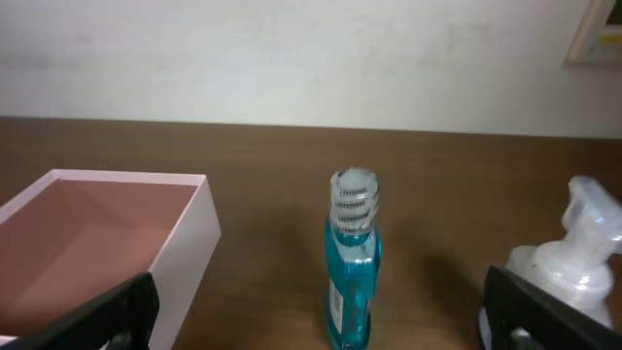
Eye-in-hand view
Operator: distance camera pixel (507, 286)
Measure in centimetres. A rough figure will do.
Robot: around 8 cm
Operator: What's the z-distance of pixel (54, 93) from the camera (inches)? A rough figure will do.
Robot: around 27 in
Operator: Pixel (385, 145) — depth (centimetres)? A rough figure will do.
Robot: around 58 cm
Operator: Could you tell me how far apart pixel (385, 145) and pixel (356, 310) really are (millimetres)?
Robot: around 390 mm
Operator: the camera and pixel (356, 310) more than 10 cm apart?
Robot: yep
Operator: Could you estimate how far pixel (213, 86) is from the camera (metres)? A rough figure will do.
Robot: around 0.62 m
